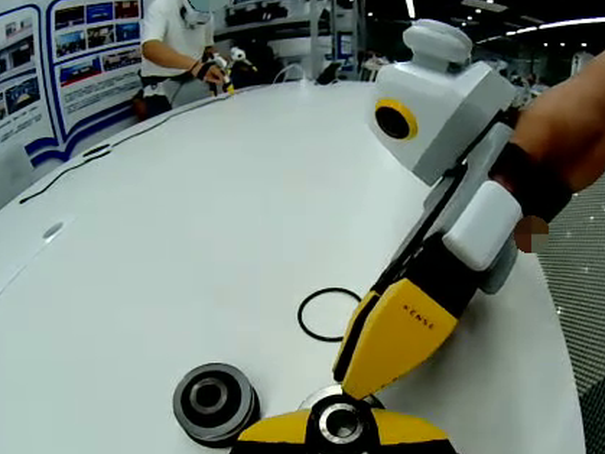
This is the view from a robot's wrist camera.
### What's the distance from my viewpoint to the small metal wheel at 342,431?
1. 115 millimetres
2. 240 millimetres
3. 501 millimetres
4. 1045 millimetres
1

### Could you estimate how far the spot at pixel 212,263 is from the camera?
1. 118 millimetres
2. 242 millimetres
2

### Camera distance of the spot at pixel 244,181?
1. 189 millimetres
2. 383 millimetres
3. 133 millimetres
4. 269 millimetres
2

